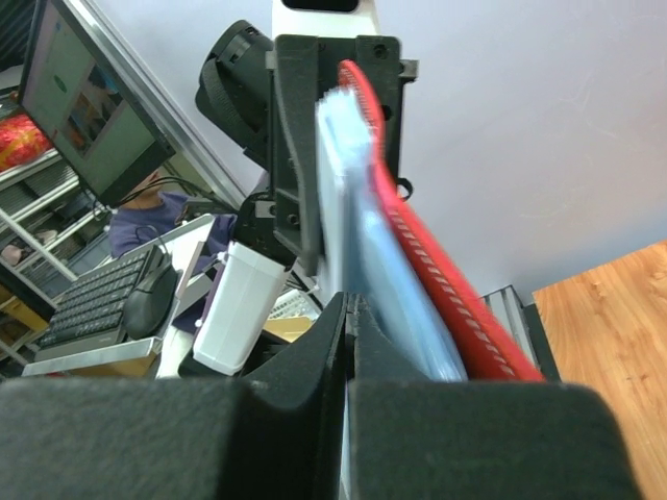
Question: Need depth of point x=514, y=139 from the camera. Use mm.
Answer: About 612 mm.

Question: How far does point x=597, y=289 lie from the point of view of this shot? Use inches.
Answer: About 24.3 in.

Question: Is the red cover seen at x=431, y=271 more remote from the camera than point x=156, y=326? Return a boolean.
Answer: False

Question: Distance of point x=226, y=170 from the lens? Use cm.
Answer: About 70.8 cm.

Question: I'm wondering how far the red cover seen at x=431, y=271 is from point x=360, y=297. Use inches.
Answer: About 1.3 in.

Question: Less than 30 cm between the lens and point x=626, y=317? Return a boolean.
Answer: False

